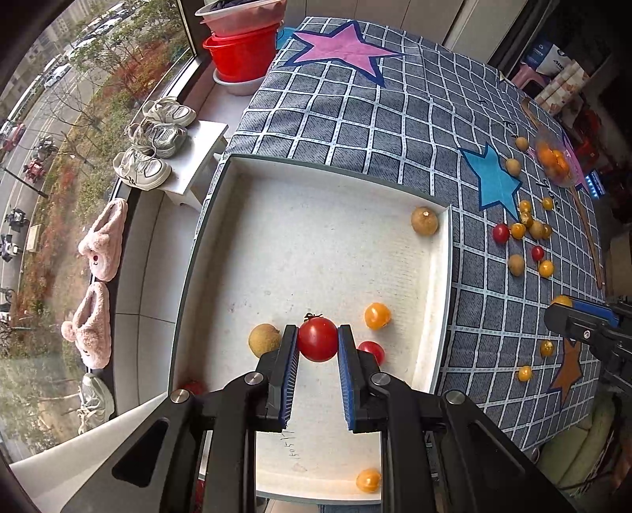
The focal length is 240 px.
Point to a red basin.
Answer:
(241, 53)

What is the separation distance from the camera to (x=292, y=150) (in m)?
0.231

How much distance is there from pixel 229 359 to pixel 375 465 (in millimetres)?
175

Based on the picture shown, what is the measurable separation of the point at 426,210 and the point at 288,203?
12.9 centimetres

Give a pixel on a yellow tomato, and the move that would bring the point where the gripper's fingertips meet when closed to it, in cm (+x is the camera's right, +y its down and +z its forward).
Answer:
[377, 316], offset (4.7, 0.3, 5.8)

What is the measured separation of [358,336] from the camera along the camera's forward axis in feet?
0.657

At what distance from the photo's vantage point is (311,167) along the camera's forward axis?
7.74 inches

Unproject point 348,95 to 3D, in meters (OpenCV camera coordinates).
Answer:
(0.038, -0.220, 0.248)

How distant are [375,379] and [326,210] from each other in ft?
0.562

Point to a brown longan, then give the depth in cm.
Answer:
[264,338], 17.0 cm

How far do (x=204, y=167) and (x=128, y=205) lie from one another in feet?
0.934

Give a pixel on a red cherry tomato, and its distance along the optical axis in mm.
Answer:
(317, 340), 106 mm

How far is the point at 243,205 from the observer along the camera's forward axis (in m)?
0.214

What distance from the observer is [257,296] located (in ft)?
0.654

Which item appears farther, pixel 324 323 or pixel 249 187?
pixel 249 187

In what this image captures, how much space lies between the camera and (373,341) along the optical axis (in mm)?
188

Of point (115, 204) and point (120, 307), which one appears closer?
point (115, 204)

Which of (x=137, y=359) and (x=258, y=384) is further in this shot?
(x=137, y=359)

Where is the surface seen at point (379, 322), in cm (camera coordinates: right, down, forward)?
(4.8, 4.2, 18.8)

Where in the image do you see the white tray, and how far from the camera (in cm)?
(237, 221), 21.1 cm

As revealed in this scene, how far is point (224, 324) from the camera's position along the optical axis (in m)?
0.192

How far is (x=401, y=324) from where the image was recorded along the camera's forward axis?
20.6 cm
